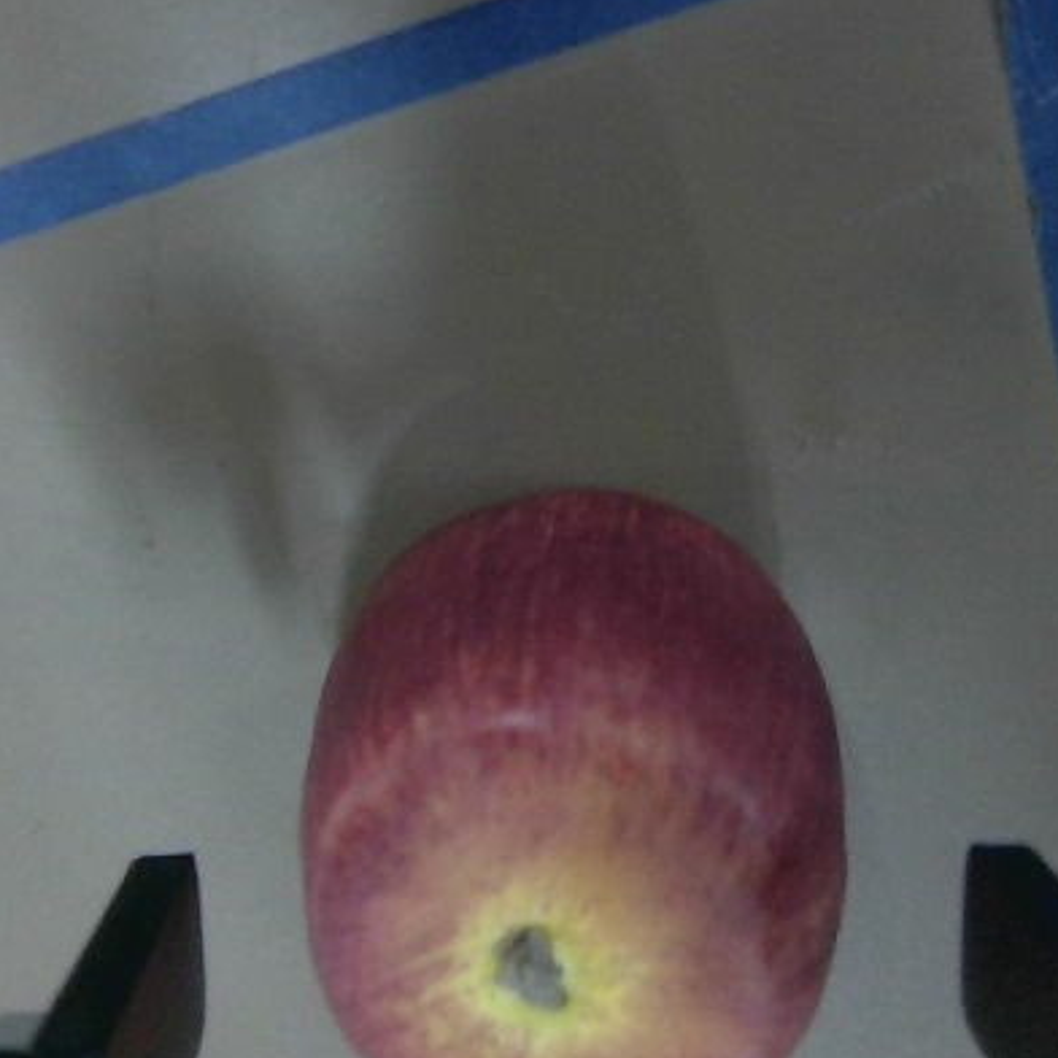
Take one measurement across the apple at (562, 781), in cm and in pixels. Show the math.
True span ≈ 6.6 cm
Edges: (306, 781), (840, 781)
Span in the image = 840 − 306 = 534 px
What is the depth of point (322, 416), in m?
0.181
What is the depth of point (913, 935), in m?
0.213
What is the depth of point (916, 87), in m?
0.168
